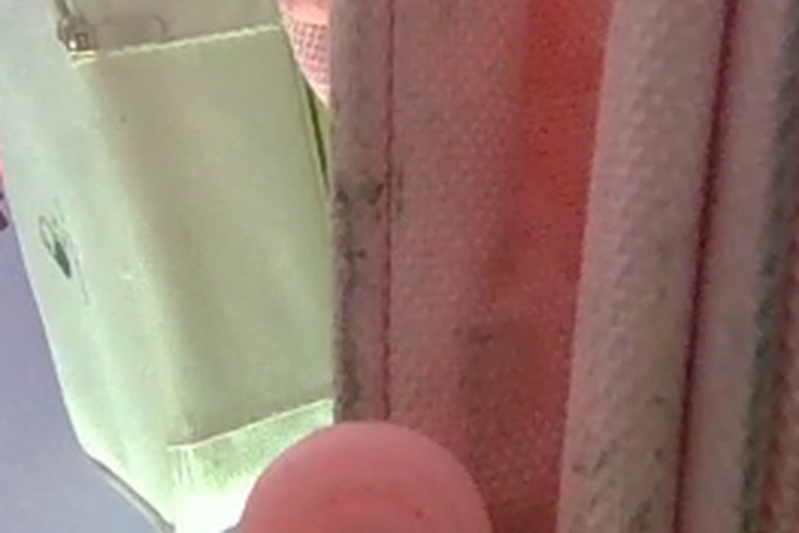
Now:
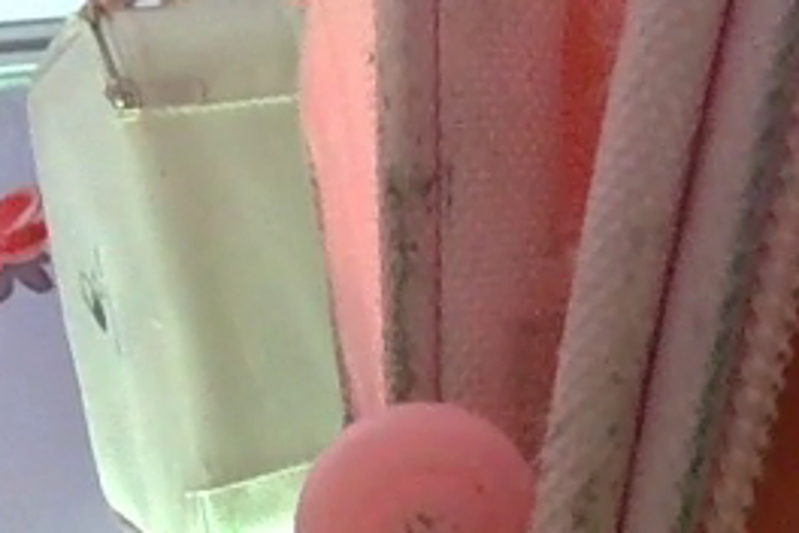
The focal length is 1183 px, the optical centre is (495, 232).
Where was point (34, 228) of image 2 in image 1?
out of view
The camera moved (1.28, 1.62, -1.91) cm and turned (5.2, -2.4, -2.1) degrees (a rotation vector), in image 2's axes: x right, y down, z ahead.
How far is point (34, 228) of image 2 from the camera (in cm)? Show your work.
Same point in image 1: out of view, so can't triangulate
Depth ≈ 76.4 cm
